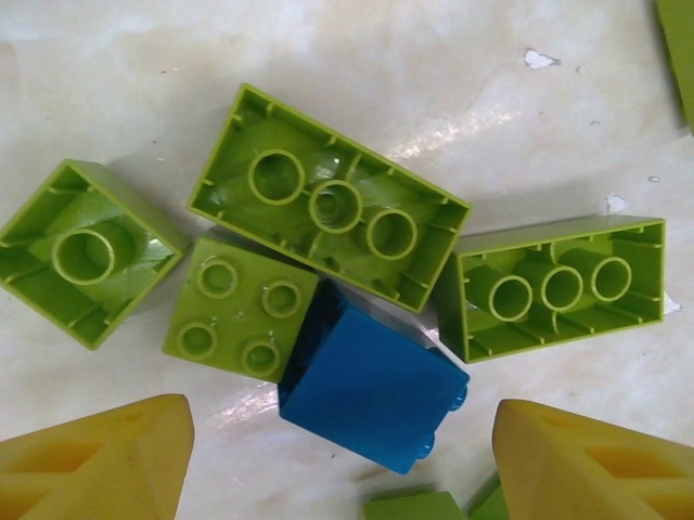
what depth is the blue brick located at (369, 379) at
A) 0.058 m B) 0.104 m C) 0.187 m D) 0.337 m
B
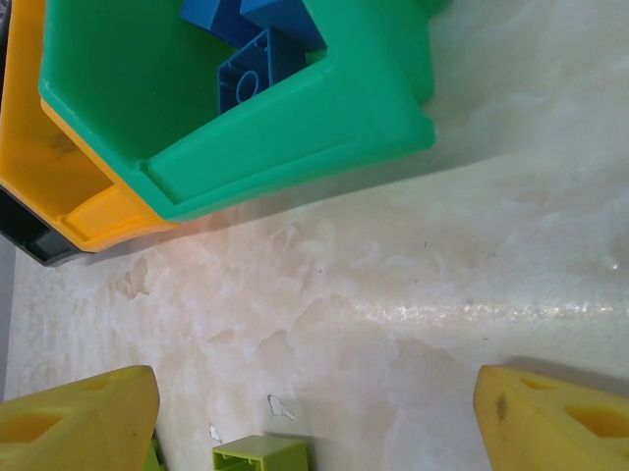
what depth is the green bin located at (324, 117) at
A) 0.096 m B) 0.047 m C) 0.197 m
A
